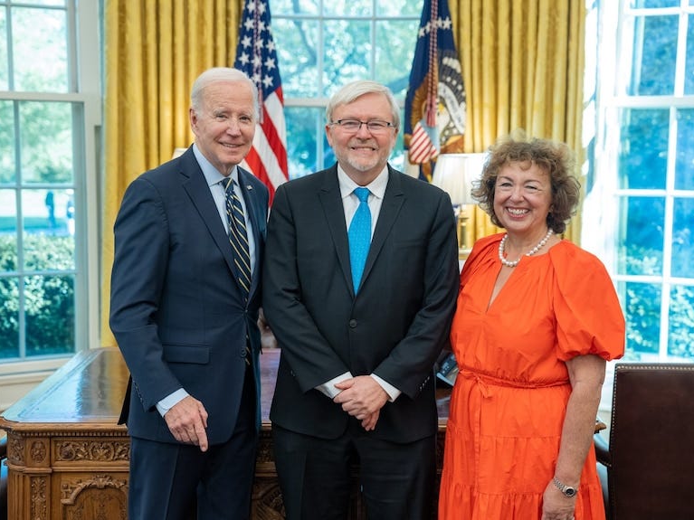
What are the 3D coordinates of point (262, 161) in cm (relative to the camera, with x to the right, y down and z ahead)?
(-51, -60, 442)

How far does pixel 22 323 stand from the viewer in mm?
4295

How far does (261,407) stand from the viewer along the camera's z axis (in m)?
2.30

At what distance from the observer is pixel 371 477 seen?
73.6 inches

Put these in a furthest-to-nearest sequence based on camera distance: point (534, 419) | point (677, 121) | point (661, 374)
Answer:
point (677, 121)
point (661, 374)
point (534, 419)

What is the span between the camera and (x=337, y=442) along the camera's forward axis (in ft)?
6.11

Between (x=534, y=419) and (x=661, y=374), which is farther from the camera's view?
(x=661, y=374)

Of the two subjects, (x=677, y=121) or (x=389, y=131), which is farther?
(x=677, y=121)

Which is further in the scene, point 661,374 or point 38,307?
point 38,307

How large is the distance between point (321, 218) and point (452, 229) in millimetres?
352

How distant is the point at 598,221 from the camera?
4.42 meters

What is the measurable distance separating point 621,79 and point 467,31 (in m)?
0.98

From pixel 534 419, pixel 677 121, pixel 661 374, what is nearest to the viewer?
pixel 534 419

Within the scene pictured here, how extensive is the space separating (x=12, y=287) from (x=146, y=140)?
1.16m

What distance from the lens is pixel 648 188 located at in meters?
4.37

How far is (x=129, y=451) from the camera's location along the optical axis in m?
2.13

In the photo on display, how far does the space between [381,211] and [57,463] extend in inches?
47.0

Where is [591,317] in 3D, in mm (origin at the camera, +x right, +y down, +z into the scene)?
(578, 137, 1709)

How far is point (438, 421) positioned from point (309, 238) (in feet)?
2.17

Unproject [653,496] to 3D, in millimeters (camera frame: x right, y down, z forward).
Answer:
(921, 712, 2168)

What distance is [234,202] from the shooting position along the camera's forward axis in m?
1.91

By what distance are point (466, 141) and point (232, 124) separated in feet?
9.35

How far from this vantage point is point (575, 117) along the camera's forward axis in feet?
14.2
